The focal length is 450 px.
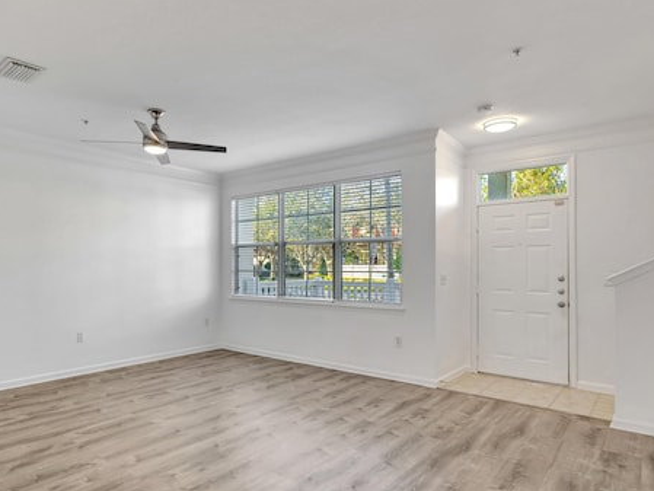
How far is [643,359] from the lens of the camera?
3886 mm

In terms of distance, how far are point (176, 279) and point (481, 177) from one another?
168 inches

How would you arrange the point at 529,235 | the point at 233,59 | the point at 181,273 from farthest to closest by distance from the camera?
the point at 181,273, the point at 529,235, the point at 233,59

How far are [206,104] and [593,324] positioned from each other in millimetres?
4462

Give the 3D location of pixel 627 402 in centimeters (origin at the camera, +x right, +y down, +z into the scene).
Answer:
(237, 126, 394)

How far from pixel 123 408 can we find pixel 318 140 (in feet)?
11.5

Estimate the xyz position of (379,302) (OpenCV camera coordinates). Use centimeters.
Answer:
(61, 68, 557)

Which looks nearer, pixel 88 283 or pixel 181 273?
pixel 88 283

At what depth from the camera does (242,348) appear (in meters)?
6.75

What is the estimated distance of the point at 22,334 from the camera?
4614 millimetres

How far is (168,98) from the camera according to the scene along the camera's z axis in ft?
12.4

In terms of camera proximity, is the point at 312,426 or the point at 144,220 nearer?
the point at 312,426

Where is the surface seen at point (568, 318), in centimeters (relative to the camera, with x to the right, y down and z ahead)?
(253, 77, 515)

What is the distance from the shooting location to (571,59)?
3362mm

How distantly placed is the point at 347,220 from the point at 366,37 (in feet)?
10.4

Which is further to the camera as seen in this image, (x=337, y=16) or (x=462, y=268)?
(x=462, y=268)

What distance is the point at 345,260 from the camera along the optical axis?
5.91m

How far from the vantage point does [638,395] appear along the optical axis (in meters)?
3.90

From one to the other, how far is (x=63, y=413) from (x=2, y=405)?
692mm

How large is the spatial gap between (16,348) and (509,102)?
548cm

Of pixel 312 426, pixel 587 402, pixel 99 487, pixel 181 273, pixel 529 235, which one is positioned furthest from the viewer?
pixel 181 273

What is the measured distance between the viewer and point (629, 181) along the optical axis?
4.92 metres

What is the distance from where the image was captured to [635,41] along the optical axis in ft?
10.4
